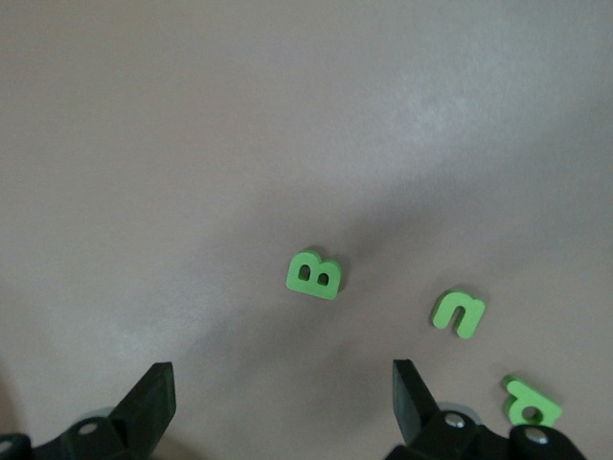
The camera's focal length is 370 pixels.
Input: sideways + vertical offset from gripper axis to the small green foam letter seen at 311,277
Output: Right 1.3 cm and up 2.5 cm
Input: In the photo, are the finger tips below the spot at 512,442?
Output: No
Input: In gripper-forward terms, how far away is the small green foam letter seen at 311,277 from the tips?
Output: 6.5 cm
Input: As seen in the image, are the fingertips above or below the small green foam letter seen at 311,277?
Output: Below
